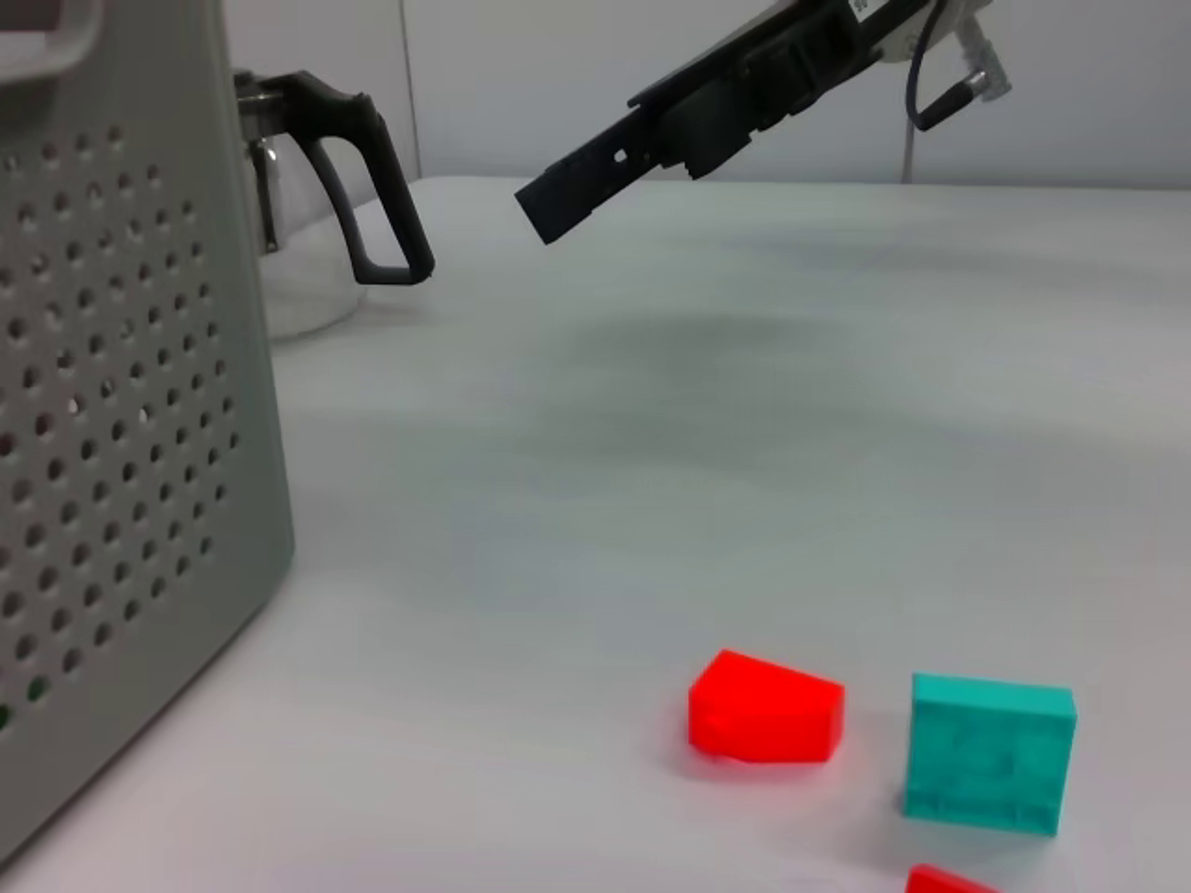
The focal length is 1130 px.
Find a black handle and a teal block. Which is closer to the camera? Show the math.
Black handle: at (321, 112), depth ~ 52.8 cm
Teal block: at (990, 743), depth ~ 23.7 cm
Comparison: 23.7 < 52.8
Closer: teal block
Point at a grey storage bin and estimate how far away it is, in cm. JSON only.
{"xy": [146, 538], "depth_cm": 26.7}
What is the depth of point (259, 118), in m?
0.520
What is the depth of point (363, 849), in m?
0.247
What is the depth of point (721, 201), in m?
0.792
